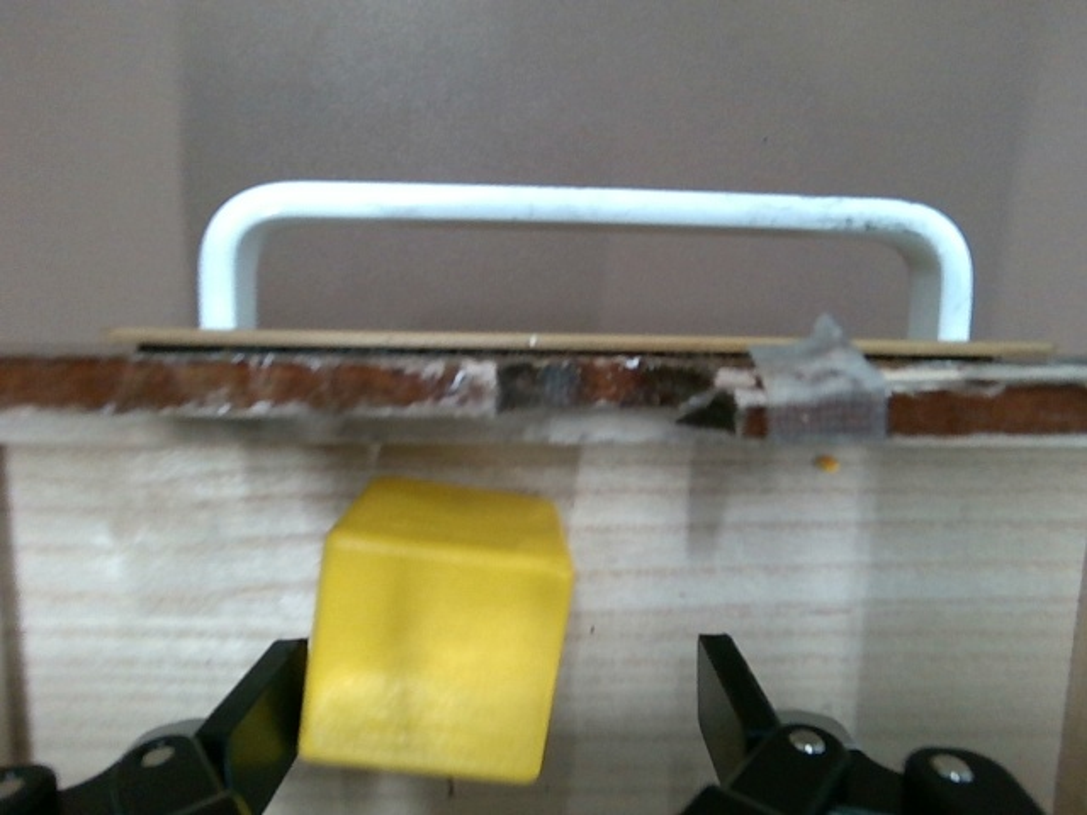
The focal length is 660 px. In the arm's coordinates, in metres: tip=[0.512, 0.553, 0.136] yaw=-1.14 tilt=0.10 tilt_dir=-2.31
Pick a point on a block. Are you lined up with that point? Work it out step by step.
Block: pixel (439, 627)
Going straight down, the gripper lands at: (504, 649)
Offset right in the picture ≈ -0.011 m
Offset up in the picture ≈ 0.024 m
Picture right, in the arm's axes = (cos(yaw), sin(yaw)) = (cos(-1.14), sin(-1.14)) = (0.418, -0.909)
Picture up, in the arm's axes = (-sin(yaw), cos(yaw)) = (0.909, 0.418)
Move = offset right × picture right + offset up × picture up = -0.011 × (0.418, -0.909) + 0.024 × (0.909, 0.418) = (0.017, 0.020) m
Goal = tip + move = (0.512, 0.553) + (0.017, 0.020) = (0.529, 0.573) m
Length of the move = √(0.017² + 0.020²) = 0.026 m
Lined up (within 0.02 m)? 0.026 ≥ 0.02, so no
